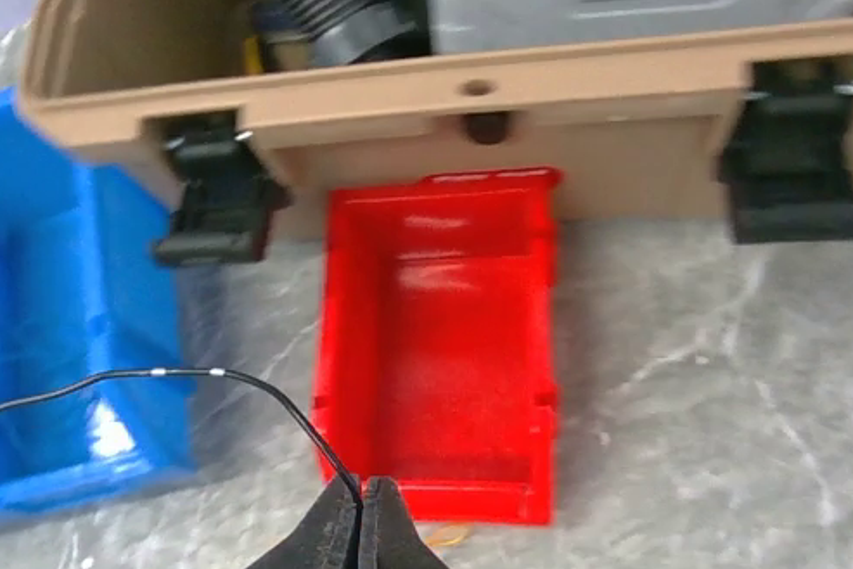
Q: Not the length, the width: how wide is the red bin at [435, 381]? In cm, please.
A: 11.7
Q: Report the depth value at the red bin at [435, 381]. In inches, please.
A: 18.0
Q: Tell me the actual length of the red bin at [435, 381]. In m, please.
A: 0.185
